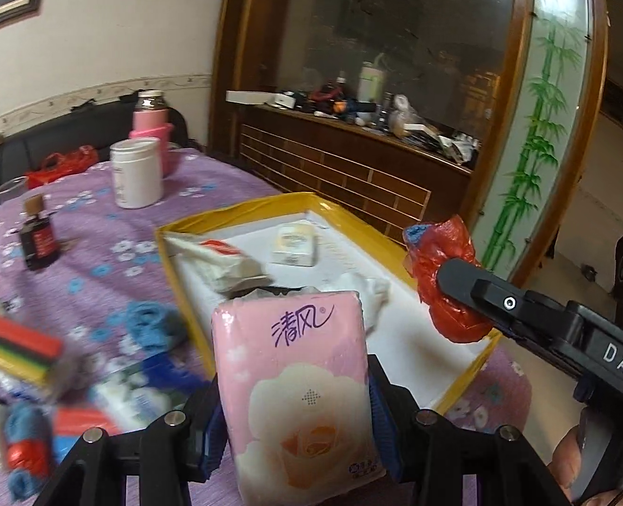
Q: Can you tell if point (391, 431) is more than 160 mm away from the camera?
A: No.
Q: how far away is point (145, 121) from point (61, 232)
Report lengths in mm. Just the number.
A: 267
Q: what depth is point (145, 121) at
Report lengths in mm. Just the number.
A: 459
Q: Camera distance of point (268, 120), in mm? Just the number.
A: 1188
